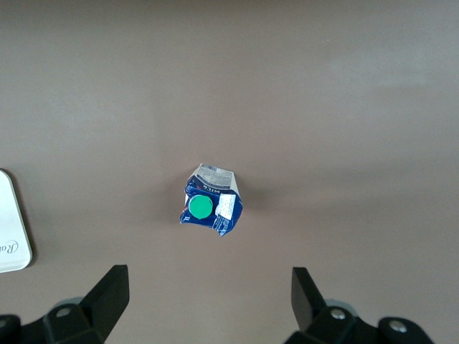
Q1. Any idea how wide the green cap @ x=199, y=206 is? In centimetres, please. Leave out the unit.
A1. 3.3

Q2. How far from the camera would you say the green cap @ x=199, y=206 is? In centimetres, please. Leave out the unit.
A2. 38.8

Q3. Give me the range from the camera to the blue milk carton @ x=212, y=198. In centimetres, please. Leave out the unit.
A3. 38.9

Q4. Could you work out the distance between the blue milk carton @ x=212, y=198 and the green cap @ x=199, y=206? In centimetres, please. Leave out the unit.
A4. 2.1

